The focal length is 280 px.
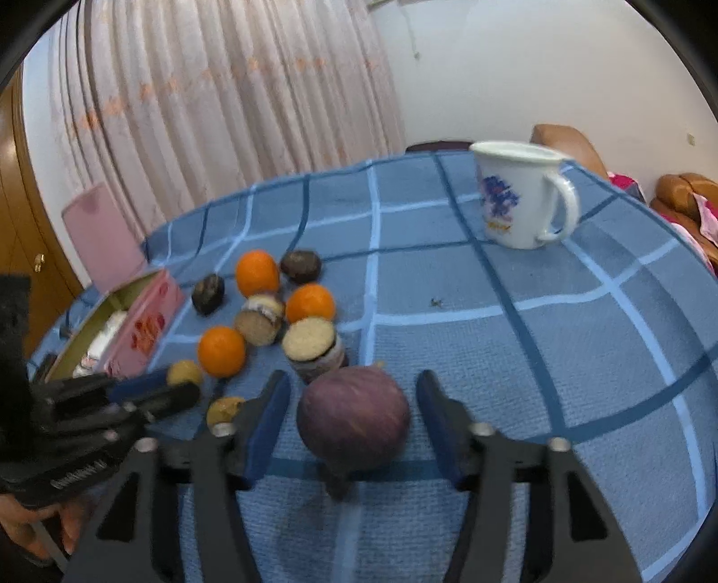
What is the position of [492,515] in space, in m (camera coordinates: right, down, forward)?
(0.031, 0.046, 0.041)

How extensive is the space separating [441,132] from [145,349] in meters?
2.613

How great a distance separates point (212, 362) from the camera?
0.169m

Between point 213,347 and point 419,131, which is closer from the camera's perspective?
point 213,347

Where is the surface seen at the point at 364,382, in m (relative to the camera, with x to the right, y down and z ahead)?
(0.005, 0.028, 0.101)

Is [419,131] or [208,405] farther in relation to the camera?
[419,131]

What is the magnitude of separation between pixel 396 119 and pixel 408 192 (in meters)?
2.279

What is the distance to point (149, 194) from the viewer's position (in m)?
0.851

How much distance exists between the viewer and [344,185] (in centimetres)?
38.6

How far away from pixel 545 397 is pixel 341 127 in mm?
2046

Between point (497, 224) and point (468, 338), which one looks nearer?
point (468, 338)

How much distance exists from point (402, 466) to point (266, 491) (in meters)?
0.071

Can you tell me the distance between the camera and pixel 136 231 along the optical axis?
852 mm

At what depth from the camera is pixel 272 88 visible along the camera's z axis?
112.7 cm

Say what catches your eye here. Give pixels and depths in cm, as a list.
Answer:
- table (561,337): 14.0 cm
- purple round fruit (355,417): 9.3 cm

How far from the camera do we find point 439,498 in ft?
0.311

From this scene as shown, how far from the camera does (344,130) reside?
5.547 feet

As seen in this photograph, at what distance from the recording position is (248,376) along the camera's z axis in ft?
0.592
